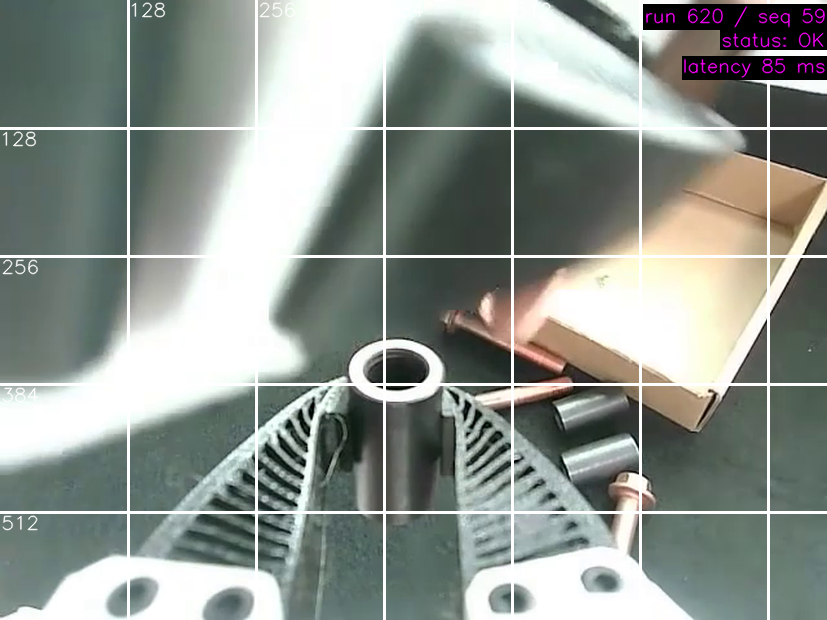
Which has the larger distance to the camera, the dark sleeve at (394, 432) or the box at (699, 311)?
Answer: box
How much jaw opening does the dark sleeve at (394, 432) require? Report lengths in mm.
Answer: 20
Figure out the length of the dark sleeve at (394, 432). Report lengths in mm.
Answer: 43
